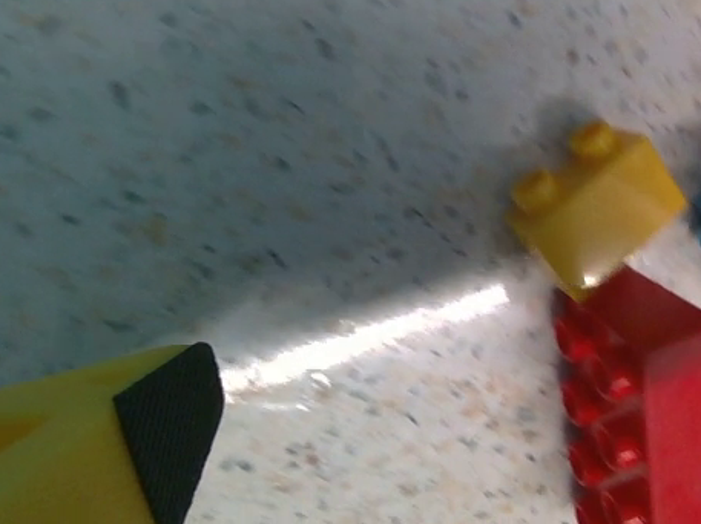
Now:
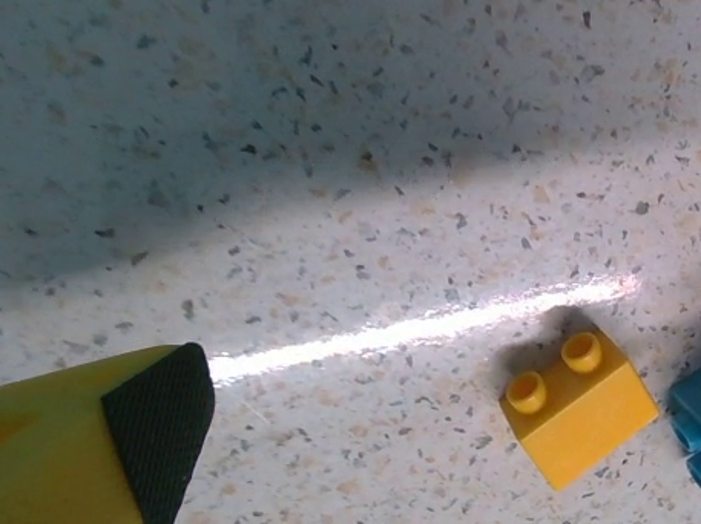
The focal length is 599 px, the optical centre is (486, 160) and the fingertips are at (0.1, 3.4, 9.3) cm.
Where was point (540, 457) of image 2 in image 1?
[557, 256]
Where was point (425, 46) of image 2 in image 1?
out of view
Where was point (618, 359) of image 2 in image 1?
[634, 140]
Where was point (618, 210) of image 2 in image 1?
out of view
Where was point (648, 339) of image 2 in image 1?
[662, 141]
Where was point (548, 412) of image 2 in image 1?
[560, 203]
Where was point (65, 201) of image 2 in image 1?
out of view
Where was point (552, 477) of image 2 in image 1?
[574, 276]
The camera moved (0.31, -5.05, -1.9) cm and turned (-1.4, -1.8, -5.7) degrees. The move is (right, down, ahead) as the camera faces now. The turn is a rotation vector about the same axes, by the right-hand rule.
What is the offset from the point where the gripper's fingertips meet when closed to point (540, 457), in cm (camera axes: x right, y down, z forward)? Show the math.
Match in image 1: (557, 256)
Lens distortion: small
Corrected for the turn = (557, 256) rotated by (1.4, 1.8, 5.7) degrees = (567, 249)
Disparity in y = 249 - 457 = -208 px
Pixels from centre = 249 - 160 = 89 px
Depth = (focal length × move down - pixels from centre × move ahead) / disparity = (599 × (-5.05) - 89 × (-1.9)) / (-208) = (-3024.95 - (-169.1)) / (-208) = -2855.85 / (-208) = 13.7 cm
Right of the camera = (x - centre x) × depth / focal length = (540 - 486) × 13.7 / 599 = 1.2 cm
Down from the camera = (y - centre y) × depth / focal length = (457 - 160) × 13.7 / 599 = 6.8 cm
From the fingertips = (right, down, depth) - fingertips = (1.2, 6.8, 13.7) - (0.1, 3.4, 9.3) = (1.1, 3.4, 4.4) cm
Would closing now pinch that exact spot? no
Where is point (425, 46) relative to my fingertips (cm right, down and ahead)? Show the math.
Match in image 1: out of view, so can't triangulate
Estimated depth ≈ 12.4 cm
Right of the camera = (x - centre x) × depth / focal length = (425 - 486) × 12.4 / 599 = -1.3 cm
Down from the camera = (y - centre y) × depth / focal length = (46 - 160) × 12.4 / 599 = -2.4 cm
From the fingertips = (right, down, depth) - fingertips = (-1.3, -2.4, 12.4) - (0.1, 3.4, 9.3) = (-1.4, -5.8, 3.1) cm
Would closing now pinch that exact spot? no
